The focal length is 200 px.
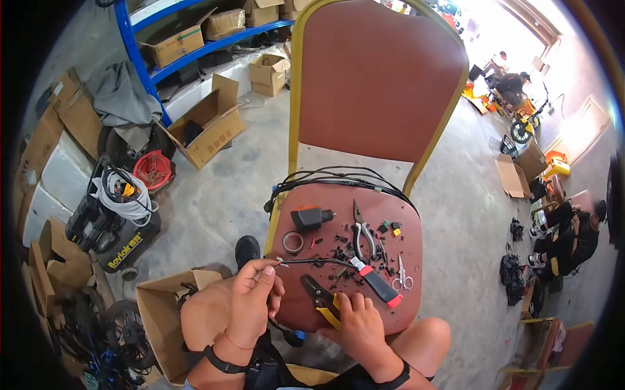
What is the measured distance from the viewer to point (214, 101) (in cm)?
103.6

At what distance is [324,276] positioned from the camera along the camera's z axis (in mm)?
421

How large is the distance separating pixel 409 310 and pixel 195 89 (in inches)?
58.28

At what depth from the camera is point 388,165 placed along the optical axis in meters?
1.159

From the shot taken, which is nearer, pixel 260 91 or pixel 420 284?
pixel 420 284

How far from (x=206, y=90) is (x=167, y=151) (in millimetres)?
466

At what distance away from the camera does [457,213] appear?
1.058 metres

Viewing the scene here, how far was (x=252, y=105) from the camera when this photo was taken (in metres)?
1.222

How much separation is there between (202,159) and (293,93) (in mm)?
845

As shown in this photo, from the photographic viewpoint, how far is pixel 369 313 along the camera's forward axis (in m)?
0.330

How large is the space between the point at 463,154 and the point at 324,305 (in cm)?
153.2

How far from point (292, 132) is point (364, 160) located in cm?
76.7

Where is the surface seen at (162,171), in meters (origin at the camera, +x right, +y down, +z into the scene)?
(-0.962, -0.168, 0.961)

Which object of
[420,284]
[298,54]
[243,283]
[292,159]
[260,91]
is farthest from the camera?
[260,91]

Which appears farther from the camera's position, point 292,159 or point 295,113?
point 292,159

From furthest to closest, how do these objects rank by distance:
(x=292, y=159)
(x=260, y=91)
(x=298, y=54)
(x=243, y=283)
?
(x=260, y=91) > (x=292, y=159) > (x=298, y=54) > (x=243, y=283)

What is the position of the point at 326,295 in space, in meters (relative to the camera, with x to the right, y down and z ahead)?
(0.019, 0.211, 0.398)

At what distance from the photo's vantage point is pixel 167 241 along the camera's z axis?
32.71 inches

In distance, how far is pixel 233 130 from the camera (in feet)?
3.537

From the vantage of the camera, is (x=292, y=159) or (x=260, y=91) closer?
(x=292, y=159)

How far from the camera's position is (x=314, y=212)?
0.437 metres

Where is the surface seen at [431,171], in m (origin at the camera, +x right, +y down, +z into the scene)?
(0.745, -0.173, 1.146)

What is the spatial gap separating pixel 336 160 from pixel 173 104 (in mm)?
1060
